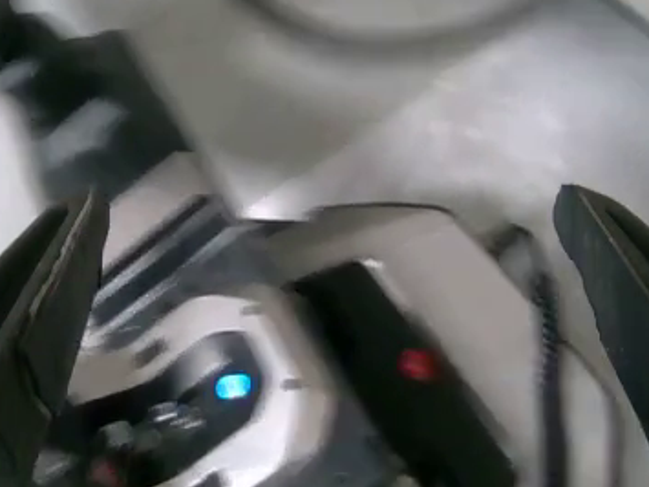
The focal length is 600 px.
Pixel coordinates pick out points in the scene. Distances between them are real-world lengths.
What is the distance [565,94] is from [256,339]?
61.2cm

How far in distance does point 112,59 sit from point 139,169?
0.171 metres

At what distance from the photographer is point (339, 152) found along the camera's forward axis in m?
1.147

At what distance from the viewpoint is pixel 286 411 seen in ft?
1.829

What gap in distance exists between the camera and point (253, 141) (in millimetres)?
1051

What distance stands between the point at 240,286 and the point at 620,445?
47.3 cm

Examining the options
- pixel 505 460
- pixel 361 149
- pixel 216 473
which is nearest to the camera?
pixel 216 473

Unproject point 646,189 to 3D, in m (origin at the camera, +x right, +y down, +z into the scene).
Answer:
(0.420, -0.071, 0.797)

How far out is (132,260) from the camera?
0.605 m

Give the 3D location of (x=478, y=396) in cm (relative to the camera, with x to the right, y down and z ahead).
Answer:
(19.3, 19.3, 77.4)

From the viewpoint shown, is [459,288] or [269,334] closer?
[269,334]

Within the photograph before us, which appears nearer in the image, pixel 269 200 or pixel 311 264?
pixel 311 264

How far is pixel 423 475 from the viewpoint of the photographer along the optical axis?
2.471 ft

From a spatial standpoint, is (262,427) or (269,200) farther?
(269,200)

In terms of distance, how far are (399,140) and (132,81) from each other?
1.699ft

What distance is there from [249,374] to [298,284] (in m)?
0.279

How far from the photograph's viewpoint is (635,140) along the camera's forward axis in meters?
0.823

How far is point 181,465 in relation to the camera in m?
0.564

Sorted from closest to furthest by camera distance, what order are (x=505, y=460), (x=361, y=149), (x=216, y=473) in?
(x=216, y=473) → (x=505, y=460) → (x=361, y=149)

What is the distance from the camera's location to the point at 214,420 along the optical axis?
1.882ft

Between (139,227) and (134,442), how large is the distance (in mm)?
212

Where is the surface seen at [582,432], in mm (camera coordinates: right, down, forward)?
(299, 220, 718)

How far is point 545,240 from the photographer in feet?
2.733
